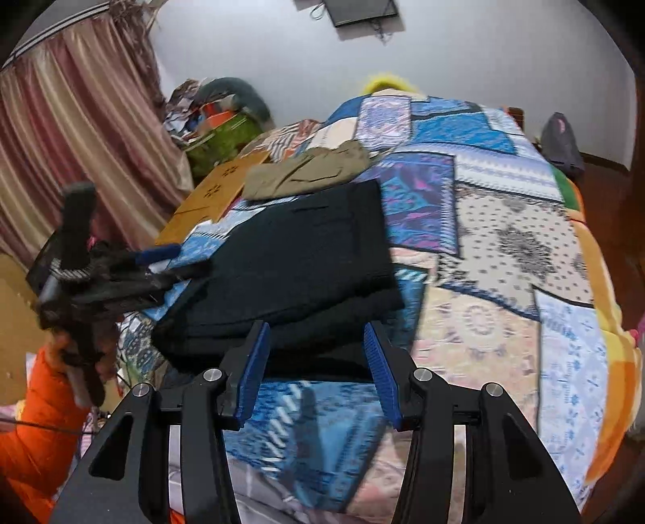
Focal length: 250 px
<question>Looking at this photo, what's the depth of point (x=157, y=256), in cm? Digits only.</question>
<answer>24.1</answer>
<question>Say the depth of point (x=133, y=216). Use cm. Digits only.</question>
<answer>132.6</answer>
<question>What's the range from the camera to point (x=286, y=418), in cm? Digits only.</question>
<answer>14.6</answer>
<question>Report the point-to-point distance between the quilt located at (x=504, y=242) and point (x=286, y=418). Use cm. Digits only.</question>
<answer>32.4</answer>
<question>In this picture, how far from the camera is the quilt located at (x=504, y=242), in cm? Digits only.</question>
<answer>26.0</answer>
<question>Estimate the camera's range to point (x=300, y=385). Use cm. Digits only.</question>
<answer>16.0</answer>
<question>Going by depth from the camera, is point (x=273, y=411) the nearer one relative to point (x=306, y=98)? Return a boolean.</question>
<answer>true</answer>
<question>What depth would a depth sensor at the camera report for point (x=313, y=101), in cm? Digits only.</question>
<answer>147.2</answer>
